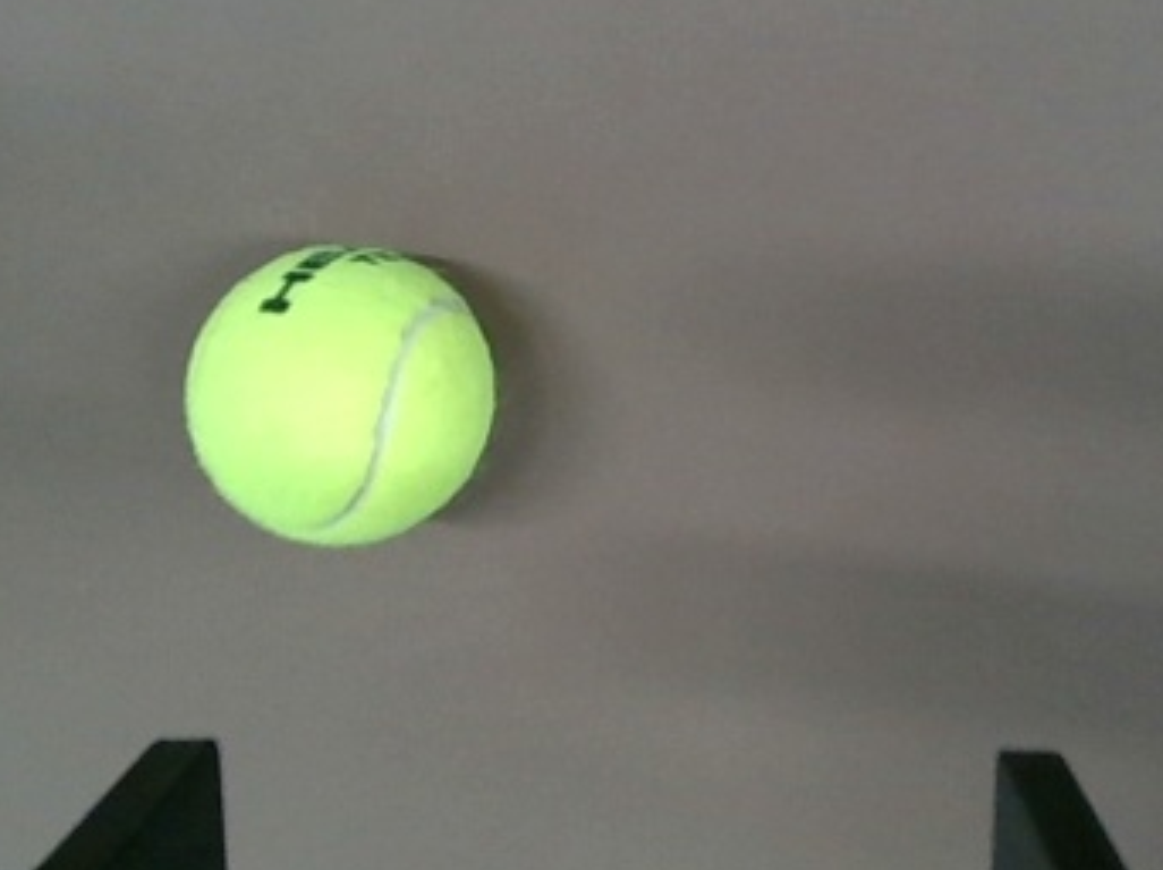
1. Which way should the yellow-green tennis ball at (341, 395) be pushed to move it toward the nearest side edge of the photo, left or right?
Left
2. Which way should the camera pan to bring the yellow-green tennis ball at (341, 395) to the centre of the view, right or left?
Left
